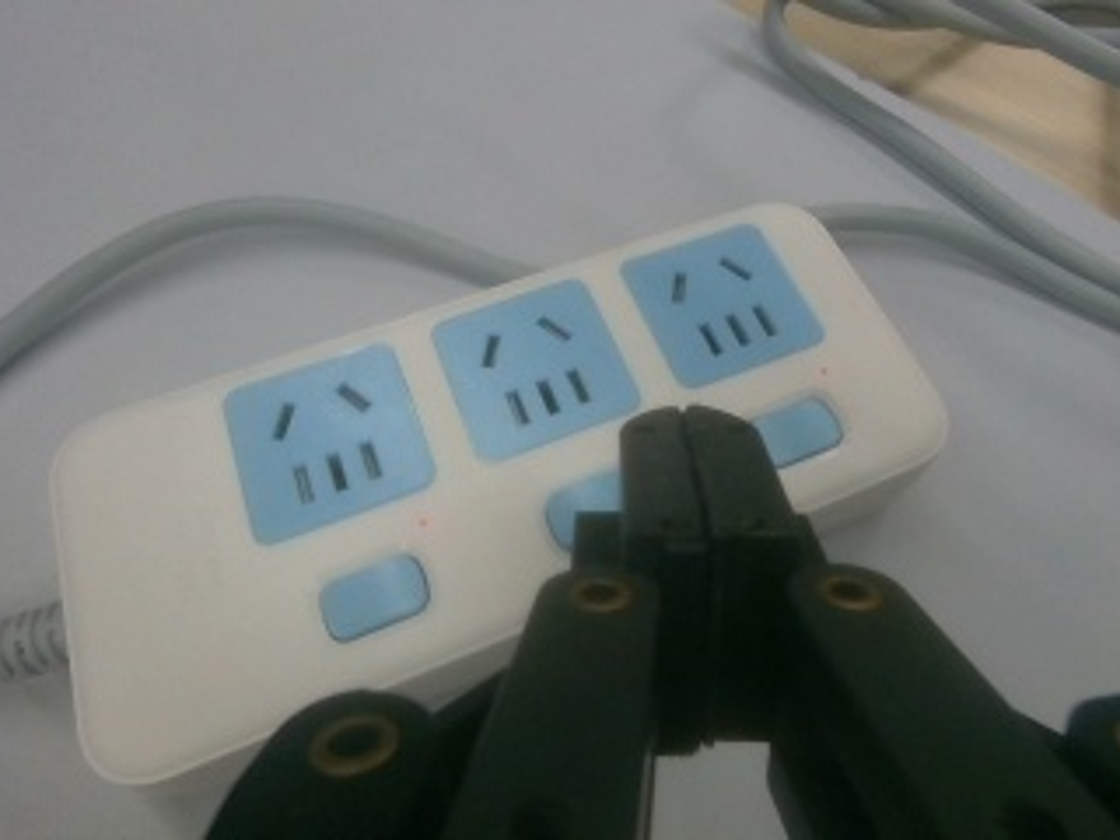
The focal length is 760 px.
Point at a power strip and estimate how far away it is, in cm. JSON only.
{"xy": [484, 474], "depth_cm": 14.5}
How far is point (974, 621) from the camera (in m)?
0.166
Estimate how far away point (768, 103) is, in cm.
23.6
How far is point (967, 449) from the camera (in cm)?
18.4
